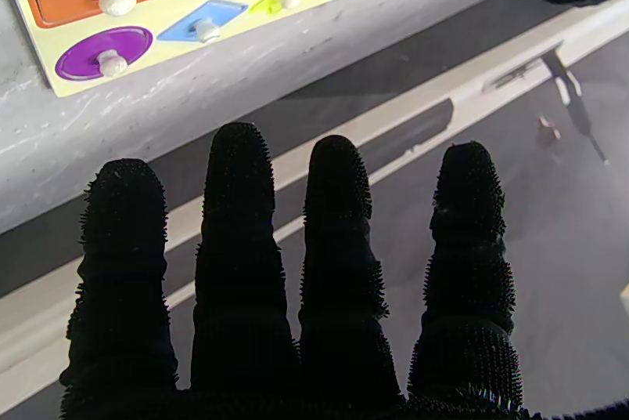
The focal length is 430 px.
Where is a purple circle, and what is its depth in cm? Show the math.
Pixel: (131, 40)
Opposite edges: (57, 73), (150, 32)
Size in pixels = sqrt((150 - 57)^2 + (73 - 32)^2) = 102 px
Physical size: about 4.9 cm
Depth = focal length * physical size / size in pixels = 430 * 4.9 / 102 = 20.7 cm
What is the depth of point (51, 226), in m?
0.456
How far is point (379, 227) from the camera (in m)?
0.633
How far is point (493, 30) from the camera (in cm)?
77.7
